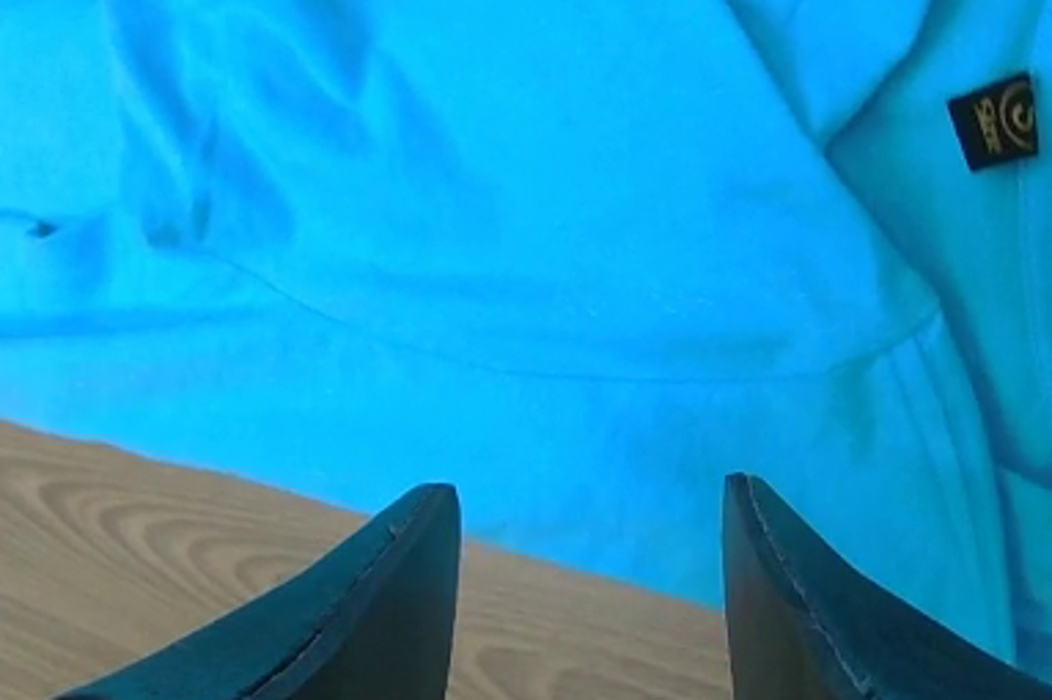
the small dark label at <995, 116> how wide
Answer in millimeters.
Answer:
15 mm
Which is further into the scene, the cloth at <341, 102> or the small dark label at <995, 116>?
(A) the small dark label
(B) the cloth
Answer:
B
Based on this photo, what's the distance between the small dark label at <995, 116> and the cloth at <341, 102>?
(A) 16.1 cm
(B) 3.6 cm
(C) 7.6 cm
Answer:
A
